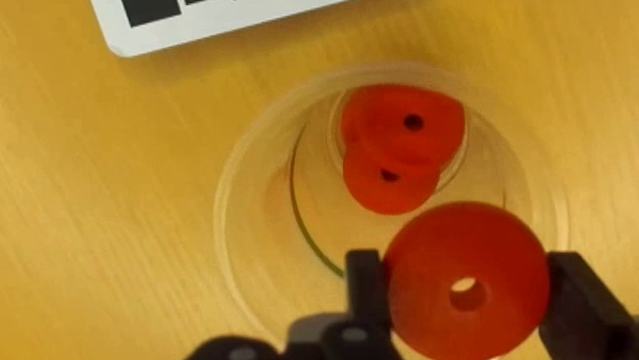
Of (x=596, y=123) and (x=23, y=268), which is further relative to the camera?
(x=23, y=268)

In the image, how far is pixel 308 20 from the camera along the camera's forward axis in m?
0.291

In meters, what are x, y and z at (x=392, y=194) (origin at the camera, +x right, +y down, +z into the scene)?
(0.028, 0.006, 0.284)

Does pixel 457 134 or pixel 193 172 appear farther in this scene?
pixel 193 172

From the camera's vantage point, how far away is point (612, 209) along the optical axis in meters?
0.299

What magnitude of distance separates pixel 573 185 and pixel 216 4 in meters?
0.156

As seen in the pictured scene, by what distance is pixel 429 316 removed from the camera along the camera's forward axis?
16.1cm

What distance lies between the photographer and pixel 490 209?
0.158m

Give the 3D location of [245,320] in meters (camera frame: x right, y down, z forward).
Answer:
(-0.033, 0.064, 0.338)

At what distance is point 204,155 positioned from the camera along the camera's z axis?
1.032ft

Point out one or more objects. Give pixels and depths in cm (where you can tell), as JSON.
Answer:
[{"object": "clear cup", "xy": [260, 219]}, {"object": "orange-red disc", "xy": [459, 237], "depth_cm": 15.6}]

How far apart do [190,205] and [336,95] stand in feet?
0.262

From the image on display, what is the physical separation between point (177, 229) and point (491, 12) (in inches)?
6.25

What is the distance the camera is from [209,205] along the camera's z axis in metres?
0.321

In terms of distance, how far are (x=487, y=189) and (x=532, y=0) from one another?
7.6 cm

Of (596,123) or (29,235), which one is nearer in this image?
(596,123)

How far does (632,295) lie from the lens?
1.015ft

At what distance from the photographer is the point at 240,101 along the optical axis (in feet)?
1.000
